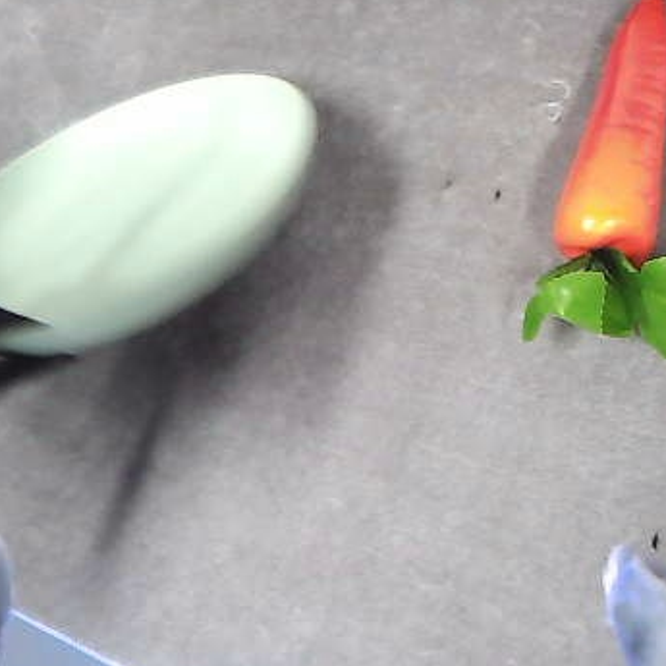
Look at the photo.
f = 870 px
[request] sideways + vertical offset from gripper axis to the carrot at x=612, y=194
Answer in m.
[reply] To center the carrot at x=612, y=194 on the tool axis, the gripper moves 0.115 m right and 0.026 m up.
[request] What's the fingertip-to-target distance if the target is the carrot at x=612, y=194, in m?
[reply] The separation between the fingertips and the carrot at x=612, y=194 measures 0.255 m.
